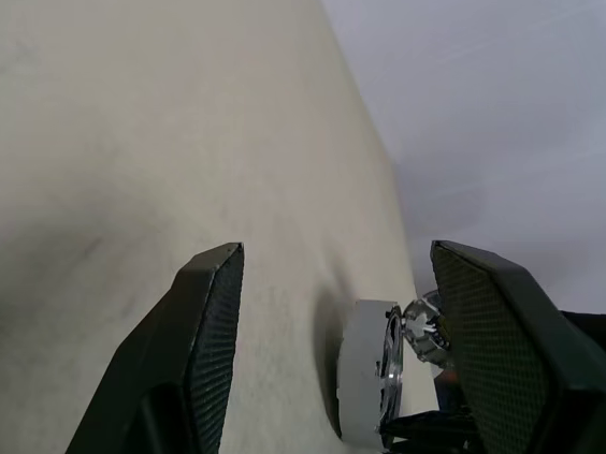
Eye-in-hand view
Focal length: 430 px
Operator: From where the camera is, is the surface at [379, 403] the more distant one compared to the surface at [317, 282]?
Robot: No
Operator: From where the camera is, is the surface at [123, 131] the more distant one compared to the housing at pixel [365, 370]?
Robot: No
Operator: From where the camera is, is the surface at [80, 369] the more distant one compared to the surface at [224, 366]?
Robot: Yes
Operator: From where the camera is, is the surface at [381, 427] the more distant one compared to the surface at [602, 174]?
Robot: No
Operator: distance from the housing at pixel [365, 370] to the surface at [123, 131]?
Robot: About 19.5 cm
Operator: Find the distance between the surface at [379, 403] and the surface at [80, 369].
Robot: About 19.3 cm
